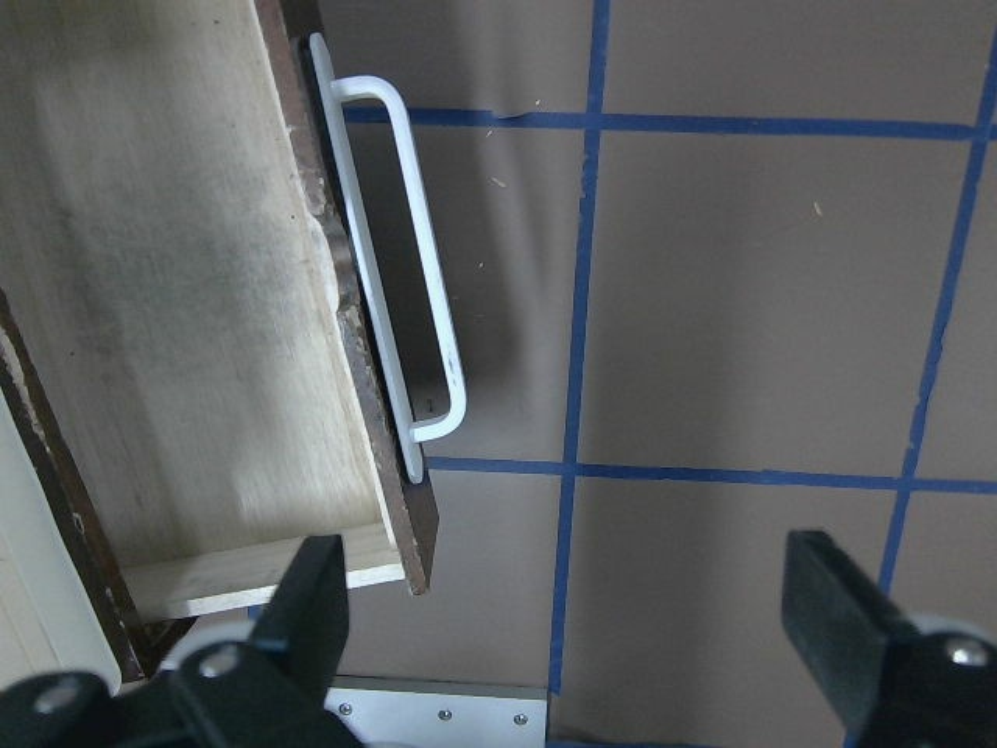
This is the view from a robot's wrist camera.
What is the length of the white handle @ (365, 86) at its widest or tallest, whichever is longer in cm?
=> 16.4 cm.
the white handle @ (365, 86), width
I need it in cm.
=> 3.6 cm.
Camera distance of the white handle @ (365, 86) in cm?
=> 31.2 cm.
